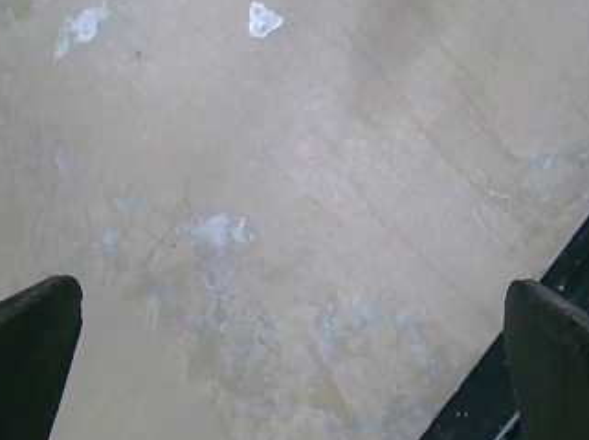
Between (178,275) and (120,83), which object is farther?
(178,275)

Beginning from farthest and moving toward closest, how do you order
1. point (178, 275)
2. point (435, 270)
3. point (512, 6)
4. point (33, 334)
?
point (178, 275) > point (435, 270) > point (512, 6) > point (33, 334)

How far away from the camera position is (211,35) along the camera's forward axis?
34.4 cm

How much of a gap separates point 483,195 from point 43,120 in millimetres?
229

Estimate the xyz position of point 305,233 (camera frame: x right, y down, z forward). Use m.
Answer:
(0.006, 0.007, 0.365)

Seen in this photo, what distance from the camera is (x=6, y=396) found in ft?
0.389

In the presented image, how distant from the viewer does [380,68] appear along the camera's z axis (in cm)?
33.1

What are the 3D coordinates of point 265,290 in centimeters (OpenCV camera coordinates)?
(-1.5, 3.7, 38.0)

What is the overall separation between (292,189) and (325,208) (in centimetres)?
1.9

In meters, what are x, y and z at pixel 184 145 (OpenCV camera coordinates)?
(-0.056, -0.038, 0.365)

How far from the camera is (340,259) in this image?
365 mm

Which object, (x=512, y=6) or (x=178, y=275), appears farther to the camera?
(x=178, y=275)

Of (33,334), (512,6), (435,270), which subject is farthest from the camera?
(435,270)

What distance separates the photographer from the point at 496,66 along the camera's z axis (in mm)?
319

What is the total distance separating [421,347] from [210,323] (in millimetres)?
113

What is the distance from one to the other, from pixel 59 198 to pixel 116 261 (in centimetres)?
4.5

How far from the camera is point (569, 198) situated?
33.0cm

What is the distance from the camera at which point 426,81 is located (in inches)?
12.90

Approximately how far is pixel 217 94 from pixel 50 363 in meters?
0.233

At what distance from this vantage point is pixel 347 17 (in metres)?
0.326

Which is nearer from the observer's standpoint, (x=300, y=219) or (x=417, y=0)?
(x=417, y=0)

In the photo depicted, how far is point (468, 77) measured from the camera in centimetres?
32.3

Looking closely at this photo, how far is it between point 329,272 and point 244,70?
11.0 cm
